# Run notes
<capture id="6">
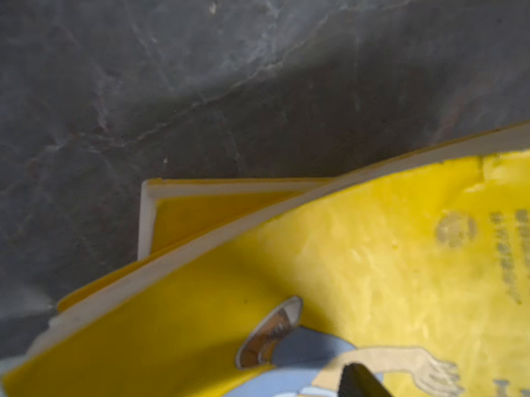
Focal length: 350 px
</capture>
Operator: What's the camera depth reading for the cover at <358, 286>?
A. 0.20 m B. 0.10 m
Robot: B. 0.10 m
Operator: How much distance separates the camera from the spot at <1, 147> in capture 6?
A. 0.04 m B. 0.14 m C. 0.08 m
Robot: C. 0.08 m
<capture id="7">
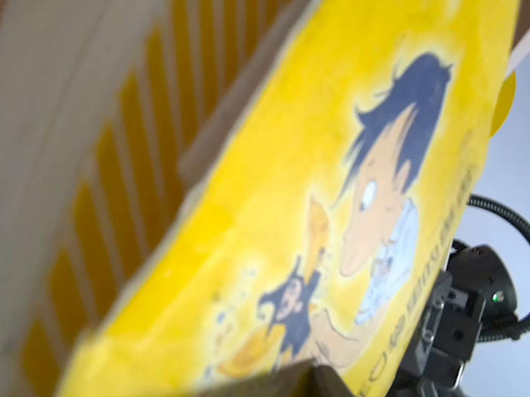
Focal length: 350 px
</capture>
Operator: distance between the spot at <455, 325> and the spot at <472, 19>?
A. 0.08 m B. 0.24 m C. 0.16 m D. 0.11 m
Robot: B. 0.24 m
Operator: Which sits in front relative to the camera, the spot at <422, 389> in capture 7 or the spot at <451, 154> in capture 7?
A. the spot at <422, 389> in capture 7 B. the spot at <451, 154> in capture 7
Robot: B. the spot at <451, 154> in capture 7
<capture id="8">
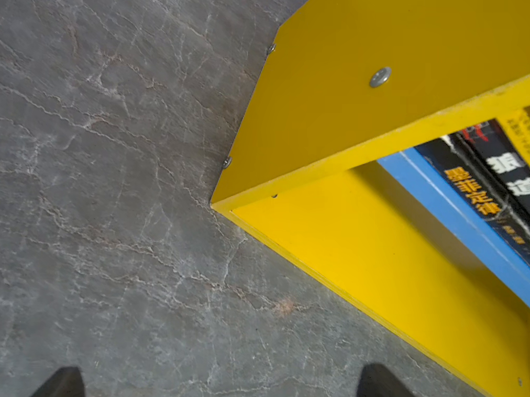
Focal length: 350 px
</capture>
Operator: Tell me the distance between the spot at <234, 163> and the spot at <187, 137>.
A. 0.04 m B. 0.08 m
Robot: A. 0.04 m
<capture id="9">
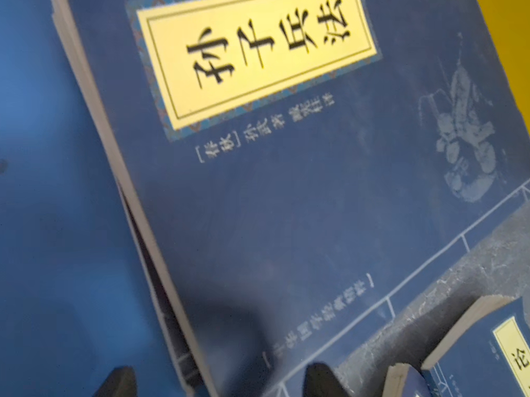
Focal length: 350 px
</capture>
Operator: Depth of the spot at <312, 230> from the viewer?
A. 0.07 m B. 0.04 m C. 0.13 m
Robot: C. 0.13 m
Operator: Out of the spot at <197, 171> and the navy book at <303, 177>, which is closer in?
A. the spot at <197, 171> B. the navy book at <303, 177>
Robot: A. the spot at <197, 171>
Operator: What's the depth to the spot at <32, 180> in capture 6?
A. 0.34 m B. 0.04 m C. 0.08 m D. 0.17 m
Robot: C. 0.08 m
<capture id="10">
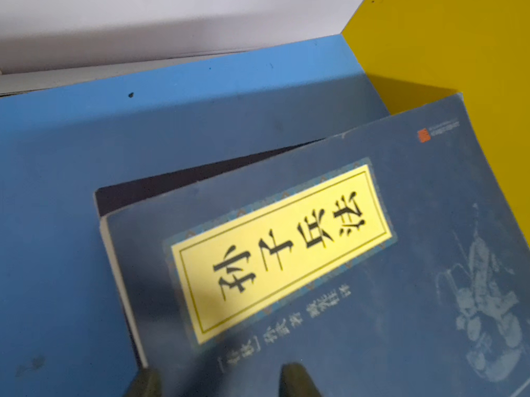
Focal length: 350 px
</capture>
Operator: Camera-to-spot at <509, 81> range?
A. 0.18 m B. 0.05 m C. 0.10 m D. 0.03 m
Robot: A. 0.18 m
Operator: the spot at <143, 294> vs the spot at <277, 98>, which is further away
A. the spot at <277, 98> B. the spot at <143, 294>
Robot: A. the spot at <277, 98>
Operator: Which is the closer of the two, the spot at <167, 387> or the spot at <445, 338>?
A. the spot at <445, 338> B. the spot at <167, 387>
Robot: B. the spot at <167, 387>
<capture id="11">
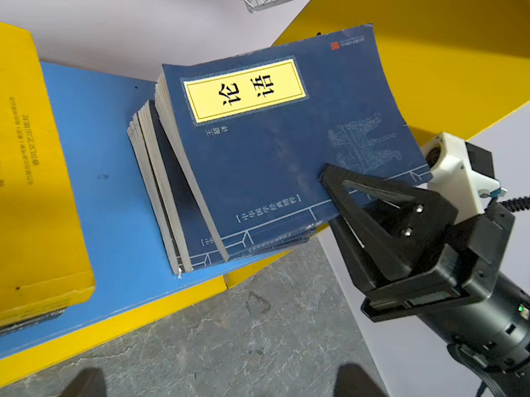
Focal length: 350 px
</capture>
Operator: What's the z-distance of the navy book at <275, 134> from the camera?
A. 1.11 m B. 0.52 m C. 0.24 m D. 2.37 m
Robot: C. 0.24 m
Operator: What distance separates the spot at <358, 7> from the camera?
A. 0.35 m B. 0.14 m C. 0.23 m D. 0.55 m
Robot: A. 0.35 m
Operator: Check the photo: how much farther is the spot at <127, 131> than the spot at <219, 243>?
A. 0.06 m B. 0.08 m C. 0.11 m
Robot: B. 0.08 m
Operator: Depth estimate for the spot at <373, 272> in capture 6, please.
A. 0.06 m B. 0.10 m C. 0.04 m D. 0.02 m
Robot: B. 0.10 m
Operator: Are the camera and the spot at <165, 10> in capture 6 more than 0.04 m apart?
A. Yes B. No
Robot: A. Yes
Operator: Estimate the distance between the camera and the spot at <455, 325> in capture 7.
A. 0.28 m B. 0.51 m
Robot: A. 0.28 m
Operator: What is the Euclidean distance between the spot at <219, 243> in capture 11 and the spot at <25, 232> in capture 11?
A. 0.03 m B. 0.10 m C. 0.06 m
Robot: B. 0.10 m
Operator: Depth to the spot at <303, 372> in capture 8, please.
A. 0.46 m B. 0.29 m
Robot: B. 0.29 m
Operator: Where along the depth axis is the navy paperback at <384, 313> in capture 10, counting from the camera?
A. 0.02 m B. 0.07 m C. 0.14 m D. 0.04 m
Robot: C. 0.14 m
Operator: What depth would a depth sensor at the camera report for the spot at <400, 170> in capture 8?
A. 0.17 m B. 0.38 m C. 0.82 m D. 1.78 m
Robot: A. 0.17 m
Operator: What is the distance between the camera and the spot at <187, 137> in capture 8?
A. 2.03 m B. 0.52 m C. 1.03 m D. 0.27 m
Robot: D. 0.27 m
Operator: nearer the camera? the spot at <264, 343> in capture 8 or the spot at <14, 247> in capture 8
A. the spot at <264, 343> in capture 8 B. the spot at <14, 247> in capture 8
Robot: B. the spot at <14, 247> in capture 8
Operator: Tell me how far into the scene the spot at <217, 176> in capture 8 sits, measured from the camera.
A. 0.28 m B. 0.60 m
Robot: A. 0.28 m
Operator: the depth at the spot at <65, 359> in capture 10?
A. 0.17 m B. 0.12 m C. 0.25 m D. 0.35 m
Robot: B. 0.12 m
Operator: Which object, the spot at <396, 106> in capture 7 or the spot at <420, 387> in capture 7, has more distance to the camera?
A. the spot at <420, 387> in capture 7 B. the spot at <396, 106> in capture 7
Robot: A. the spot at <420, 387> in capture 7
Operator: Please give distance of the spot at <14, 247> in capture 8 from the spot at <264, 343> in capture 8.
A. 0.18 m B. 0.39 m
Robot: A. 0.18 m
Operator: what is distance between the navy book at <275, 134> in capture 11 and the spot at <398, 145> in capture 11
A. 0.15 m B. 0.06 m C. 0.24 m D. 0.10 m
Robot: D. 0.10 m
